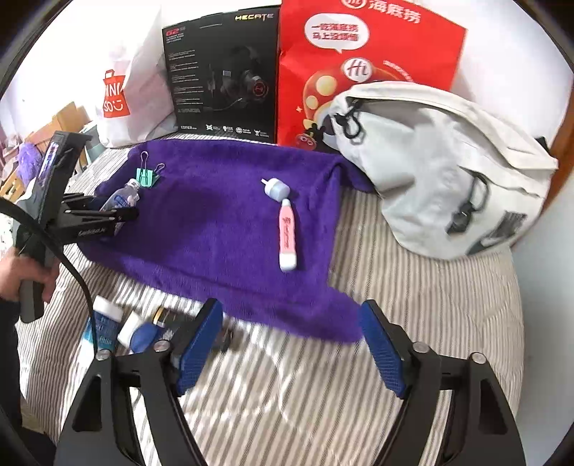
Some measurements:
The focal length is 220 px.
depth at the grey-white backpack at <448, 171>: 14.6 cm
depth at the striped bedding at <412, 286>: 21.2 cm
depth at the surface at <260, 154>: 28.1 cm
